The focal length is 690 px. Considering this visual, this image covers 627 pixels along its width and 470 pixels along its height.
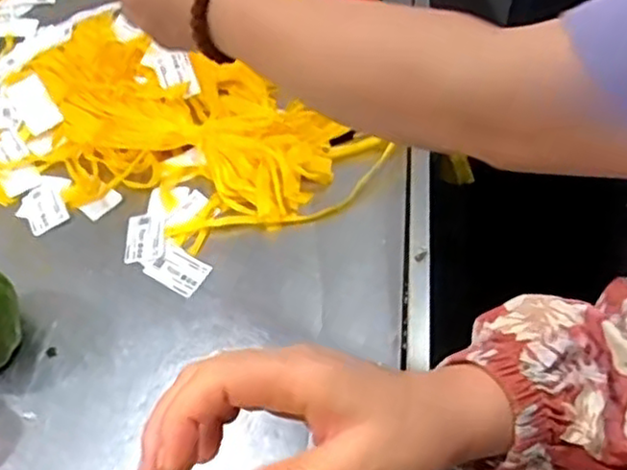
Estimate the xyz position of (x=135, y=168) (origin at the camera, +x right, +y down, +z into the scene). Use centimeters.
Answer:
(-19.7, -7.3, 77.8)

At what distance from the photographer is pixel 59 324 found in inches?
26.54

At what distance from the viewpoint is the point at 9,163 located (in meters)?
0.804

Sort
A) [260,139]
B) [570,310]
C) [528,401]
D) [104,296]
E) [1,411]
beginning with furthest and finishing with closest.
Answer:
[260,139], [104,296], [1,411], [570,310], [528,401]

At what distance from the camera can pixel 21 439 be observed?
60.5cm

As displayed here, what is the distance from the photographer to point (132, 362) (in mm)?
646

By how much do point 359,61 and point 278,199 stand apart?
1.052 ft

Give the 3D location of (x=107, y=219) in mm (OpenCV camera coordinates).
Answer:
(-221, -16, 751)

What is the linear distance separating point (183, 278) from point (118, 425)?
0.158 meters

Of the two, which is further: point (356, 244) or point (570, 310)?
point (356, 244)

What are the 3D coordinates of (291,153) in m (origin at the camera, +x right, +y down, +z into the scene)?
(-0.024, -0.087, 0.756)

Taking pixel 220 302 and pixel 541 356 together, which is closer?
pixel 541 356

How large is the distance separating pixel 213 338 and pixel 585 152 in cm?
39.3

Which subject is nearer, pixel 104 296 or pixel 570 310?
pixel 570 310

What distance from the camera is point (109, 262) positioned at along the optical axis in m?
0.716

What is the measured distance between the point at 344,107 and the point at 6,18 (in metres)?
0.720

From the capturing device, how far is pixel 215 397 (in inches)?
9.87

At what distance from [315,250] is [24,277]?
0.977 ft

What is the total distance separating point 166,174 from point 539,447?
0.565 metres

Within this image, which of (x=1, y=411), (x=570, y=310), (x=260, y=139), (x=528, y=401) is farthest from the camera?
(x=260, y=139)

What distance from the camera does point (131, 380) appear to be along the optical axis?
634 millimetres

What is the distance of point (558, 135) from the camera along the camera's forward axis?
1.236 ft

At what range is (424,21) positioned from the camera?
0.376m
